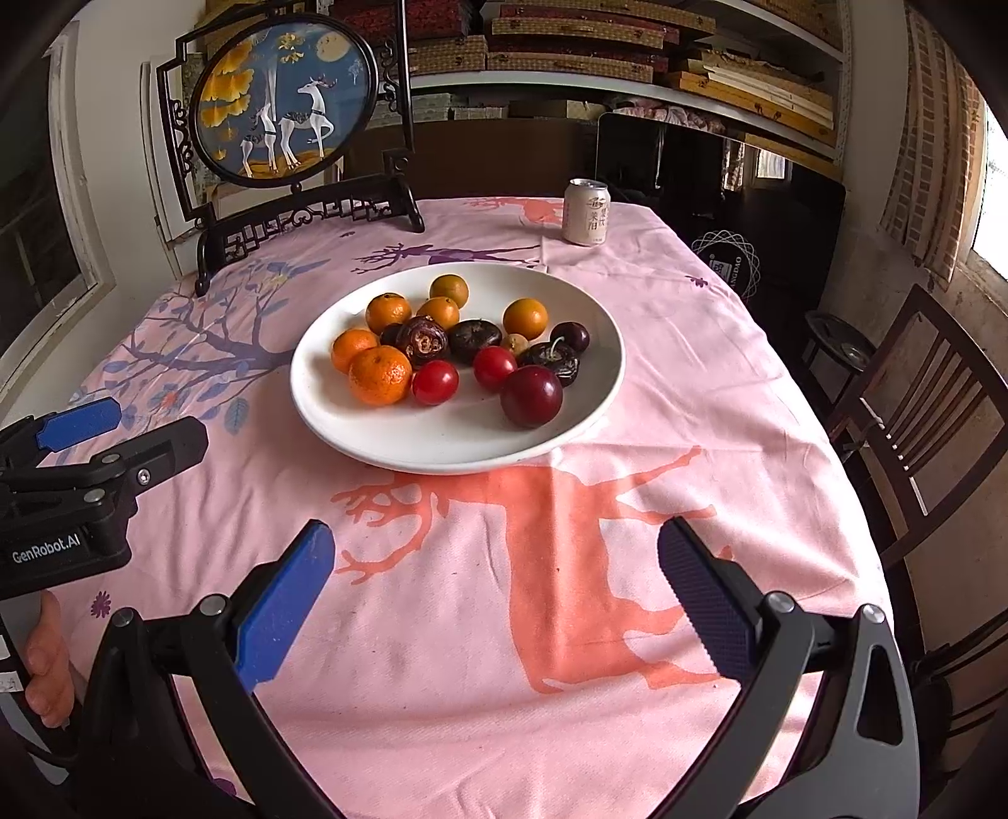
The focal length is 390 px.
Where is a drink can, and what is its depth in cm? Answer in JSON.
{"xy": [588, 211], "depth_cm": 46.5}
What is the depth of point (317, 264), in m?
0.468
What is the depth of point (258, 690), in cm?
13.4
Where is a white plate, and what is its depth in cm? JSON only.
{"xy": [440, 448], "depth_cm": 24.4}
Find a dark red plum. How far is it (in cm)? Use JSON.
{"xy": [530, 395], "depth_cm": 23.9}
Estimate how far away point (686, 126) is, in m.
0.832
